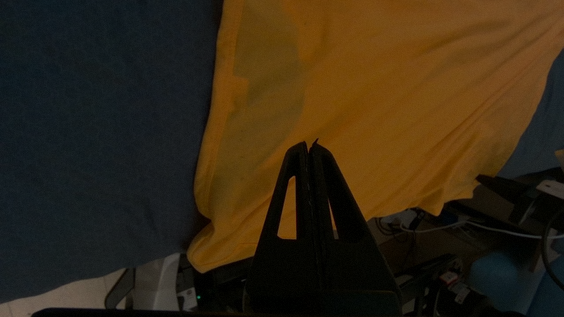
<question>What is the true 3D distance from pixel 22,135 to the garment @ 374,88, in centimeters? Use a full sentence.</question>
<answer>Pixel 22,135 and the garment @ 374,88 sit about 27.0 centimetres from each other.</answer>
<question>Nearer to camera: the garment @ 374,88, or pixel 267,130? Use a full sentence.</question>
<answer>Of the garment @ 374,88 and pixel 267,130, nearest the camera position is pixel 267,130.</answer>
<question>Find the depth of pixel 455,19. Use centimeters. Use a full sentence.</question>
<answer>Pixel 455,19 is at a depth of 29.4 centimetres.</answer>
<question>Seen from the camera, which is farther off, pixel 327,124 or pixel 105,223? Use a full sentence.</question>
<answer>Of the pair pixel 327,124 and pixel 105,223, the one farther out is pixel 327,124.</answer>
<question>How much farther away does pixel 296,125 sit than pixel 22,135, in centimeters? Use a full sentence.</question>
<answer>Pixel 296,125 sits deeper in the scene than pixel 22,135, by 9.6 centimetres.</answer>
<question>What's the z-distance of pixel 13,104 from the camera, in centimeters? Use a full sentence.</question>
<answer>From the look of it, pixel 13,104 is 15.2 centimetres from the camera.</answer>
